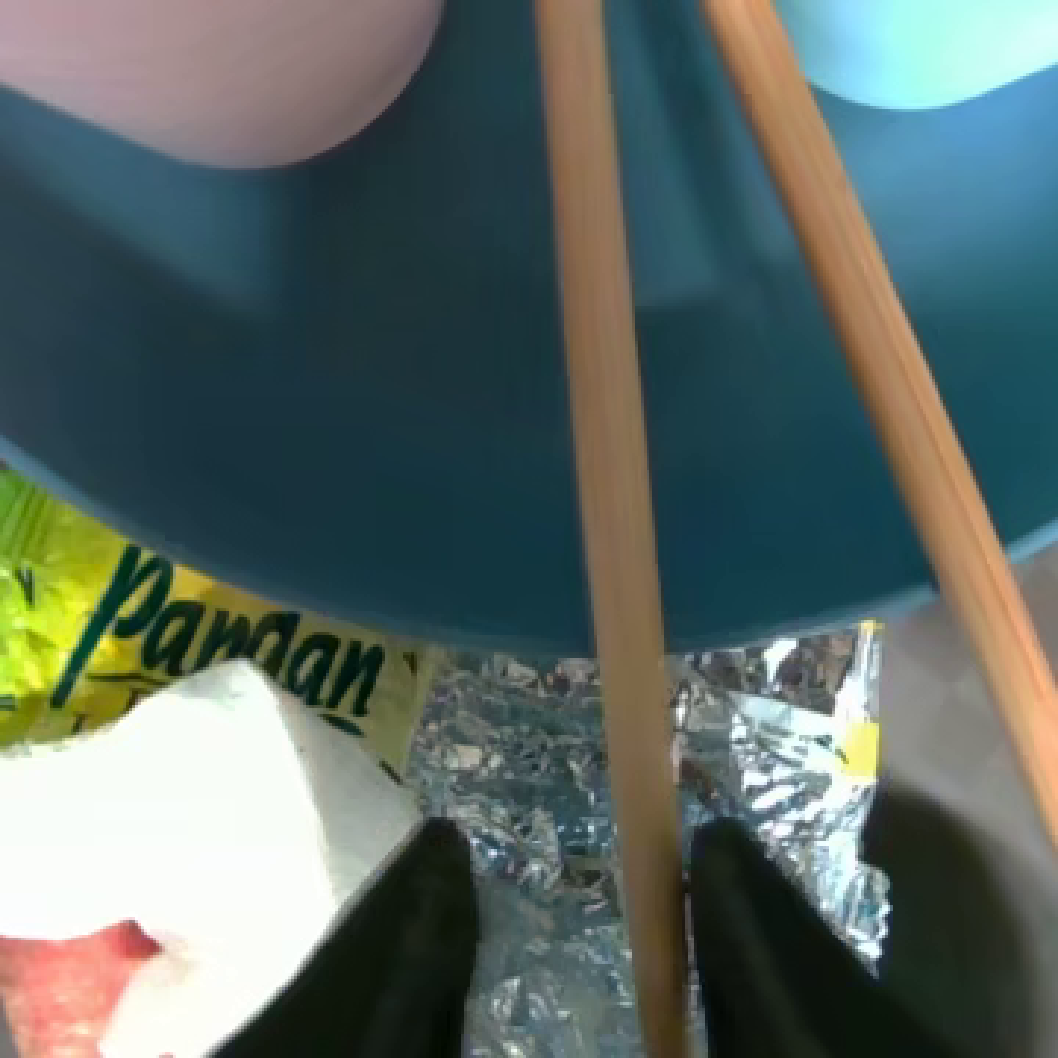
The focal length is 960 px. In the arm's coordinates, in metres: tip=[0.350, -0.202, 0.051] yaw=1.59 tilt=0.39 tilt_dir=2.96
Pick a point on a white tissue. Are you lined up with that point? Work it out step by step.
White tissue: pixel (207, 821)
Going straight down, the gripper lands at: (552, 805)
Offset right in the picture ≈ -0.042 m
Offset up in the picture ≈ -0.005 m
Picture right, in the arm's axes = (cos(yaw), sin(yaw)) = (cos(1.59), sin(1.59)) = (-0.019, 1.000)
Picture up, in the arm's axes = (-sin(yaw), cos(yaw)) = (-1.000, -0.019)
Move = offset right * picture right + offset up * picture up = -0.042 * (-0.019, 1.000) + (-0.005) * (-1.000, -0.019) = (0.006, -0.042) m
Goal = tip + move = (0.350, -0.202) + (0.006, -0.042) = (0.356, -0.244) m
Length of the move = sqrt(0.006^2 + (-0.042)^2) = 0.042 m
Lined up (within 0.02 m)? 0.042 >= 0.02, so no
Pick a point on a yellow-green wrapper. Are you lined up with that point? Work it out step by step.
Yellow-green wrapper: pixel (77, 621)
Going straight down, the gripper lands at: (552, 805)
Offset right in the picture ≈ -0.063 m
Offset up in the picture ≈ 0.018 m
Picture right, in the arm's axes = (cos(yaw), sin(yaw)) = (cos(1.59), sin(1.59)) = (-0.019, 1.000)
Picture up, in the arm's axes = (-sin(yaw), cos(yaw)) = (-1.000, -0.019)
Move = offset right * picture right + offset up * picture up = -0.063 * (-0.019, 1.000) + 0.018 * (-1.000, -0.019) = (-0.017, -0.063) m
Goal = tip + move = (0.350, -0.202) + (-0.017, -0.063) = (0.333, -0.265) m
Length of the move = sqrt((-0.017)^2 + (-0.063)^2) = 0.065 m
Lined up (within 0.02 m)? 0.065 >= 0.02, so no
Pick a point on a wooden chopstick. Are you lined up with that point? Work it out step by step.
Wooden chopstick: pixel (894, 380)
Going straight down, the gripper lands at: (552, 805)
Offset right in the picture ≈ 0.032 m
Offset up in the picture ≈ 0.048 m
Picture right, in the arm's axes = (cos(yaw), sin(yaw)) = (cos(1.59), sin(1.59)) = (-0.019, 1.000)
Picture up, in the arm's axes = (-sin(yaw), cos(yaw)) = (-1.000, -0.019)
Move = offset right * picture right + offset up * picture up = 0.032 * (-0.019, 1.000) + 0.048 * (-1.000, -0.019) = (-0.049, 0.031) m
Goal = tip + move = (0.350, -0.202) + (-0.049, 0.031) = (0.301, -0.171) m
Length of the move = sqrt((-0.049)^2 + 0.031^2) = 0.058 m
Lined up (within 0.02 m)? 0.058 >= 0.02, so no
